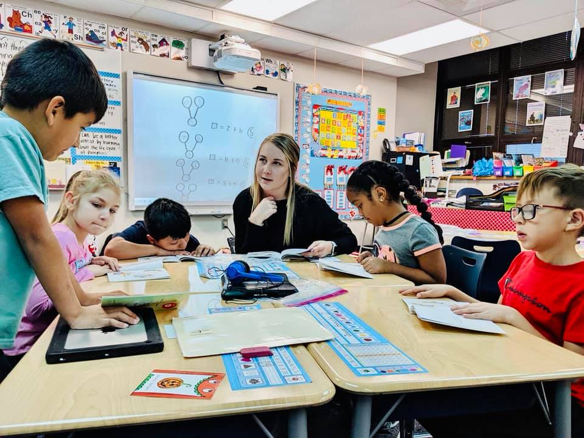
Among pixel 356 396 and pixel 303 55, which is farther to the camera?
pixel 303 55

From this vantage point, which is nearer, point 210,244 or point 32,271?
point 32,271

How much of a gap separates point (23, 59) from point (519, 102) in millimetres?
5317

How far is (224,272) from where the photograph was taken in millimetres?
1440

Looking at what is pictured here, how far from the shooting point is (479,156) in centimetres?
525

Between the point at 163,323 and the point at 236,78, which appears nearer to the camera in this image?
the point at 163,323

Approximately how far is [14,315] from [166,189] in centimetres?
287

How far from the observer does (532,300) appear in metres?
1.14

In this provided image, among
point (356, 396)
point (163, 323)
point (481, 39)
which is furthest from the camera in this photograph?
point (481, 39)

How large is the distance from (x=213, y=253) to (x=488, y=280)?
1706 mm

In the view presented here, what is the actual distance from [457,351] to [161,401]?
1.91ft

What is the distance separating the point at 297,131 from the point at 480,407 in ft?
12.4

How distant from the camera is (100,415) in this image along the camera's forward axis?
56 centimetres

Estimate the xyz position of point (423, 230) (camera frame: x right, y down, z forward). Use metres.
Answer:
(0.54, 0.05, 1.66)

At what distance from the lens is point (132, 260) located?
1801 mm

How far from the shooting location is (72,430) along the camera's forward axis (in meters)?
0.55

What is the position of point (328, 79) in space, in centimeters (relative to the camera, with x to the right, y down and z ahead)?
(41, -157, 454)

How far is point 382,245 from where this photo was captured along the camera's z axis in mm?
1847

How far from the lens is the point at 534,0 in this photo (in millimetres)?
3092

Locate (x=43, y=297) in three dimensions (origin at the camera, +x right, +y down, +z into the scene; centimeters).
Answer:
(-68, 22, 111)

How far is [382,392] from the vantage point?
680 millimetres

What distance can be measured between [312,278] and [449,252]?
3.11 ft

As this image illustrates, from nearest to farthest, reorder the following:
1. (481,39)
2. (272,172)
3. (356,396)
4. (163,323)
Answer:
(356,396)
(163,323)
(272,172)
(481,39)
